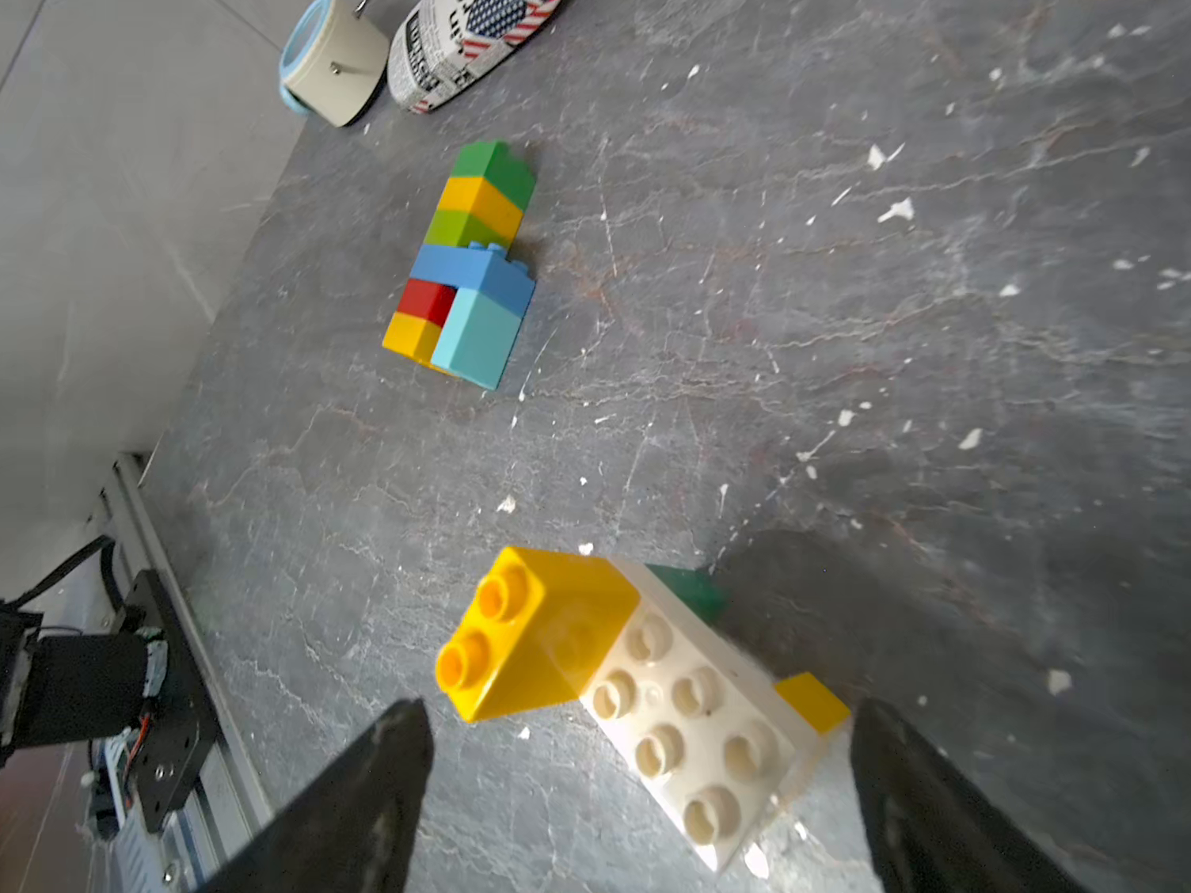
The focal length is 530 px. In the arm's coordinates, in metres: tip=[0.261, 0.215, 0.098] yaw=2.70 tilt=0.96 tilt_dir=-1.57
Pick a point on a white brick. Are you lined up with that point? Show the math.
White brick: pixel (697, 735)
Going straight down, the gripper lands at: (714, 710)
Gap right in the image ≈ -0.004 m
Gap up in the image ≈ -0.005 m
Image right, in the arm's axes = (cos(yaw), sin(yaw)) = (cos(2.70), sin(2.70)) = (-0.904, 0.427)
Image up, in the arm's axes = (-sin(yaw), cos(yaw)) = (-0.427, -0.904)
Move = gap right × image right + gap up × image up = -0.004 × (-0.904, 0.427) + (-0.005) × (-0.427, -0.904) = (0.006, 0.003) m
New position = tip + move = (0.261, 0.215) + (0.006, 0.003) = (0.267, 0.218) m
Distance to move = √(0.006² + 0.003²) = 0.007 m
Lined up (within 0.02 m)? 0.007 < 0.02, so yes
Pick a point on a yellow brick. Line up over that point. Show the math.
Yellow brick: pixel (542, 636)
Going straight down, the gripper lands at: (714, 710)
Gap right in the image ≈ -0.026 m
Gap up in the image ≈ 0.013 m
Image right, in the arm's axes = (cos(yaw), sin(yaw)) = (cos(2.70), sin(2.70)) = (-0.904, 0.427)
Image up, in the arm's axes = (-sin(yaw), cos(yaw)) = (-0.427, -0.904)
Move = gap right × image right + gap up × image up = -0.026 × (-0.904, 0.427) + 0.013 × (-0.427, -0.904) = (0.018, -0.023) m
New position = tip + move = (0.261, 0.215) + (0.018, -0.023) = (0.279, 0.192) m
Distance to move = √(0.018² + (-0.023)²) = 0.029 m
Lined up before moving (within 0.02 m)? 0.029 ≥ 0.02, so no
